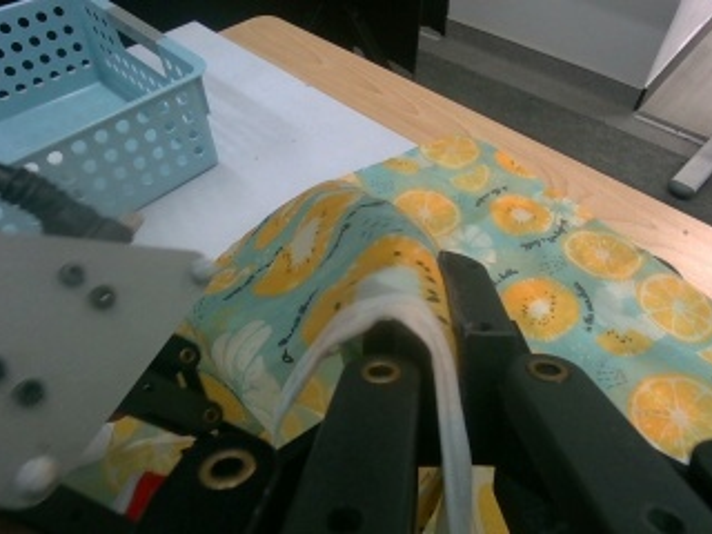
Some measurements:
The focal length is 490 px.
Compare the depth of the point at 397,330 and the point at 566,121; which is closer to the camera? -> The point at 397,330.
How much distance separates the camera from the point at 555,103, in inches? Round it. Say it as you would aloud. -> Sixty inches.
Compare the depth of the point at 141,139 and the point at 310,63; which is closer to the camera? -> The point at 141,139.
So how far away from us is the point at 308,110 in this picture, in inches? Round it. Say it as you would aloud. -> Eighteen inches.
